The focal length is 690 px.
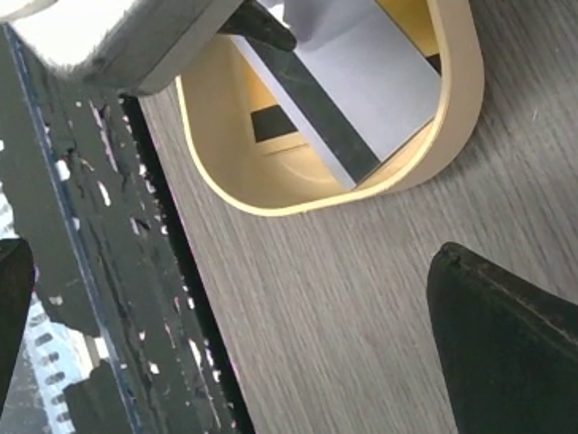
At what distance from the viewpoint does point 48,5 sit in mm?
89

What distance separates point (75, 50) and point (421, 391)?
0.20 metres

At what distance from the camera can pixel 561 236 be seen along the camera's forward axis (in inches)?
8.95

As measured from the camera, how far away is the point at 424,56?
24.0 cm

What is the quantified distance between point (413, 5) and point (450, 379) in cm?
14.6

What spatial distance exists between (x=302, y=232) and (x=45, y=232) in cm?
16.0

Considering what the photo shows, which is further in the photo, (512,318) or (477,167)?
(477,167)

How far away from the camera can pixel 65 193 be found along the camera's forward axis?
1.165 ft

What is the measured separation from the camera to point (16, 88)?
0.37 m

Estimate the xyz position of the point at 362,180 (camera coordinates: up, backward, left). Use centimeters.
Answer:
(1.4, -25.6, -2.7)

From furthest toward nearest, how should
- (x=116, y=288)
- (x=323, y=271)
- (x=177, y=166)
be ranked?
(x=116, y=288) → (x=177, y=166) → (x=323, y=271)

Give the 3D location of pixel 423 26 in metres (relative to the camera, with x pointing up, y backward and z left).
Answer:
(0.066, -0.239, -0.046)

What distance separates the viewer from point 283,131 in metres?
0.27

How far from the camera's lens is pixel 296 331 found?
0.939ft

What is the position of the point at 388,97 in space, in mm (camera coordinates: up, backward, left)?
(43, -247, -35)

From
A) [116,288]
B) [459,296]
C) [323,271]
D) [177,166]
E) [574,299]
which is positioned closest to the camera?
[459,296]

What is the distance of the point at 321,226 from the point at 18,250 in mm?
151

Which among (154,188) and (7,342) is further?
(154,188)

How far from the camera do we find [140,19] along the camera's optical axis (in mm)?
89

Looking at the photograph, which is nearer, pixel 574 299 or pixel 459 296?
pixel 459 296

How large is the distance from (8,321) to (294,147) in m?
0.16

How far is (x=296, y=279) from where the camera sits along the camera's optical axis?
28.4 centimetres

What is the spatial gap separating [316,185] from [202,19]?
16.8 cm
